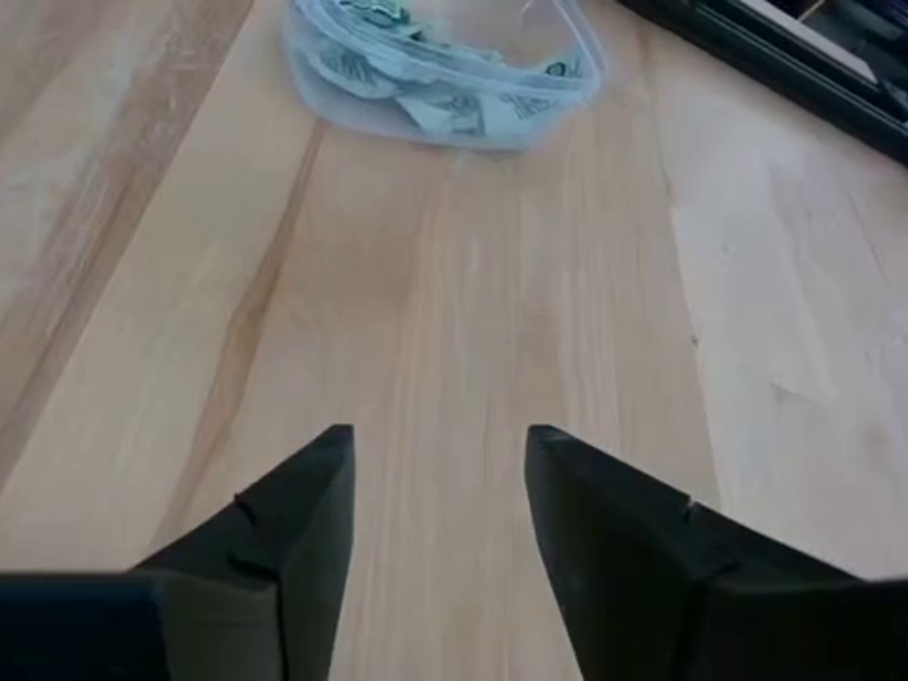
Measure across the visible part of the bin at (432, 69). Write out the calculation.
Actual size: about 13.3 cm
Edge pixels: (294, 75), (600, 75)
Size in the image = 600 - 294 = 306 px
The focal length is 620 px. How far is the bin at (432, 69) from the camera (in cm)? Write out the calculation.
Depth = focal length * actual size / size in the image = 620 * 13.3 / 306 = 26.9 cm
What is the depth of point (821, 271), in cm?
36.1
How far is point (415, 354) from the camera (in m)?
0.212
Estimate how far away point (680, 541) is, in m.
0.065
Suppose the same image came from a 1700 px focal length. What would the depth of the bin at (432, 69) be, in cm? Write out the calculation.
Depth = focal length * actual size / size in the image = 1700 * 13.3 / 306 = 73.9 cm
